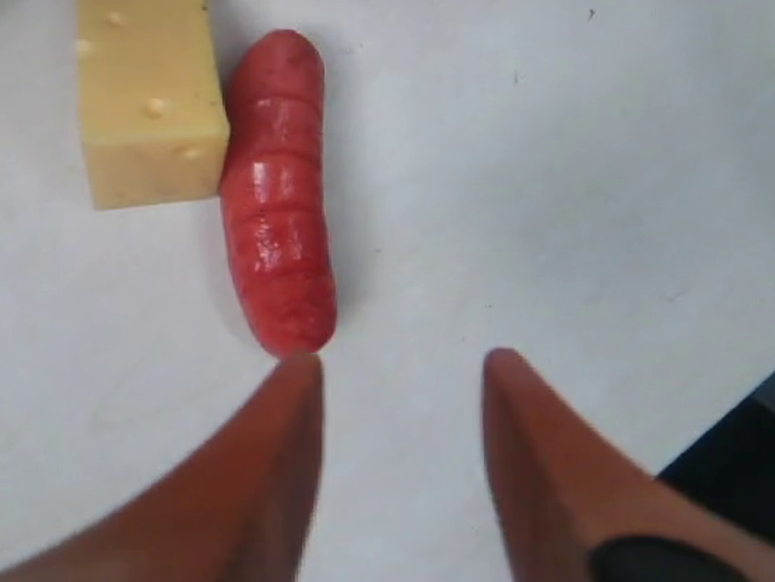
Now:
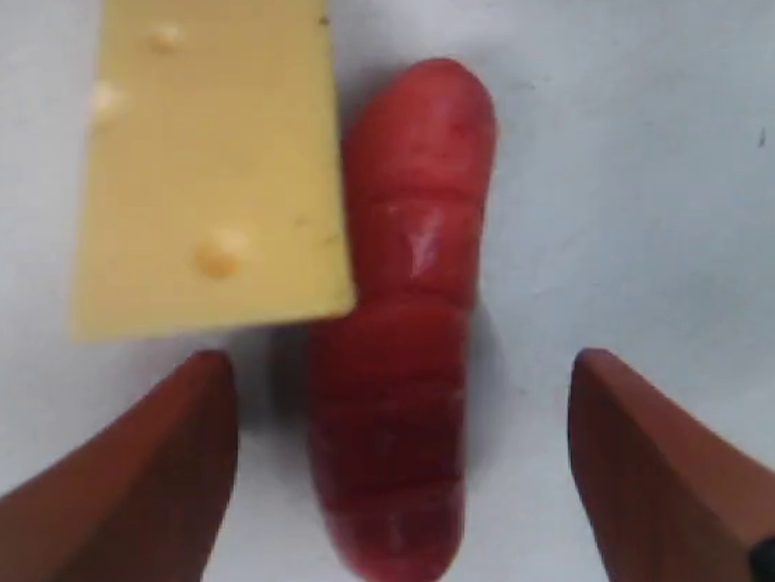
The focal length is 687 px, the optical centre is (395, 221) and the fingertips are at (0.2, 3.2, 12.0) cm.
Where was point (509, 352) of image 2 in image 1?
[365, 224]
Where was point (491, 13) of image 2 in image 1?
[316, 9]
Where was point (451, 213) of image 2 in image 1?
[294, 108]
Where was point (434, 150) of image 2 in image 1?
[278, 73]
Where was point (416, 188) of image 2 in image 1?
[270, 93]
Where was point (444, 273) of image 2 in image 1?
[293, 141]
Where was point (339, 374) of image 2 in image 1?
[238, 206]
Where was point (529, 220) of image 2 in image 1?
[366, 137]
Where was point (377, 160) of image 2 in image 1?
[245, 82]
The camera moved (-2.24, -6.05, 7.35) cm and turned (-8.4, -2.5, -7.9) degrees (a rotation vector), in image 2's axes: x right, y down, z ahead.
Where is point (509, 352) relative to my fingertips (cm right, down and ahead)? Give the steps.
In image 1: (365, 224)
Lens distortion: small
With the camera's turn undone = (365, 224) rotated by (8.4, 2.5, 7.9) degrees = (402, 121)
Disparity in y = 121 − 352 = -231 px
Pixels from centre = 121 − 221 = -100 px
Depth = (focal length × move down − pixels from centre × move ahead) ÷ disparity = (687 × (-6.05) − (-100) × 7.35) ÷ (-231) = (-4156.35 − (-735)) ÷ (-231) = -3421.35 ÷ (-231) = 14.8 cm
Right of the camera = (x − centre x) × depth ÷ focal length = (509 − 395) × 14.8 ÷ 687 = 2.5 cm
Down from the camera = (y − centre y) × depth ÷ focal length = (352 − 221) × 14.8 ÷ 687 = 2.8 cm
From the fingertips = (right, down, depth) − fingertips = (2.5, 2.8, 14.8) − (0.2, 3.2, 12.0) = (2.3, -0.4, 2.8) cm
Would closing now pinch that exact spot? no
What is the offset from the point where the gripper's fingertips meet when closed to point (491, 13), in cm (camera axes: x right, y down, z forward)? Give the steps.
In image 1: (316, 9)
Lens distortion: small
With the camera's turn undone = (316, 9) rotated by (8.4, 2.5, 7.9) degrees = (381, -114)
Disparity in y = -114 − 13 = -127 px
Pixels from centre = -114 − 221 = -335 px
Depth = (focal length × move down − pixels from centre × move ahead) ÷ disparity = (687 × (-6.05) − (-335) × 7.35) ÷ (-127) = (-4156.35 − (-2462.25)) ÷ (-127) = -1694.1 ÷ (-127) = 13.3 cm
Right of the camera = (x − centre x) × depth ÷ focal length = (491 − 395) × 13.3 ÷ 687 = 1.9 cm
Down from the camera = (y − centre y) × depth ÷ focal length = (13 − 221) × 13.3 ÷ 687 = -4.0 cm
From the fingertips = (right, down, depth) − fingertips = (1.9, -4.0, 13.3) − (0.2, 3.2, 12.0) = (1.7, -7.2, 1.3) cm
Would closing now pinch that exact spot? no
